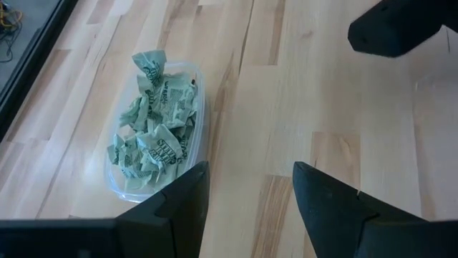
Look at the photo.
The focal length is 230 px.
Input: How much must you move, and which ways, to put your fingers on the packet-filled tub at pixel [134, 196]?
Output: For the jaws to reach the packet-filled tub at pixel [134, 196], they need to travel 9.7 centimetres to the left, 6.9 centimetres down and 7.7 centimetres forward.
